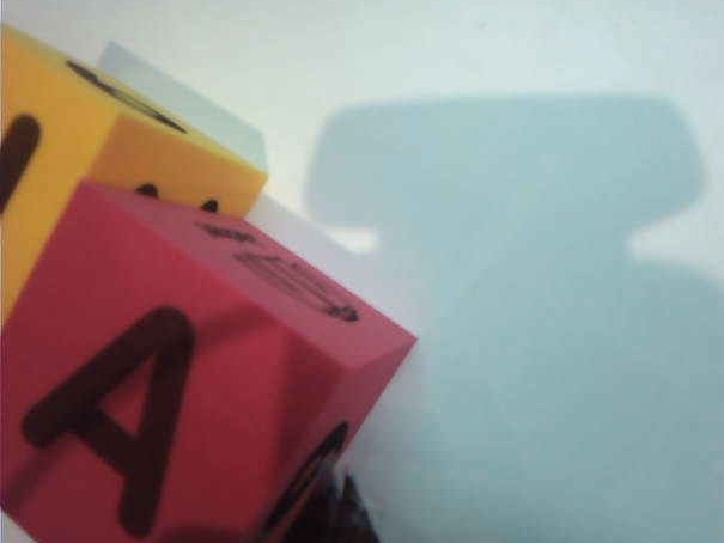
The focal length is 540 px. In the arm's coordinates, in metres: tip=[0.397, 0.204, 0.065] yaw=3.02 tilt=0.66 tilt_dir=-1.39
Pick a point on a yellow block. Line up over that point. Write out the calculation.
Yellow block: at (72, 134)
Where the gripper would land: (338, 488)
Offset right in the picture ≈ -0.034 m
Offset up in the picture ≈ 0.056 m
Picture right, in the arm's axes = (cos(yaw), sin(yaw)) = (cos(3.02), sin(3.02)) = (-0.993, 0.121)
Picture up, in the arm's axes = (-sin(yaw), cos(yaw)) = (-0.121, -0.993)
Move = offset right · picture right + offset up · picture up = -0.034 · (-0.993, 0.121) + 0.056 · (-0.121, -0.993) = (0.027, -0.060) m
Goal = tip + move = (0.397, 0.204) + (0.027, -0.060) = (0.424, 0.144) m
Distance to move = √(0.027² + (-0.060)²) = 0.066 m
Lined up before the move (within 0.02 m)? 0.066 ≥ 0.02, so no
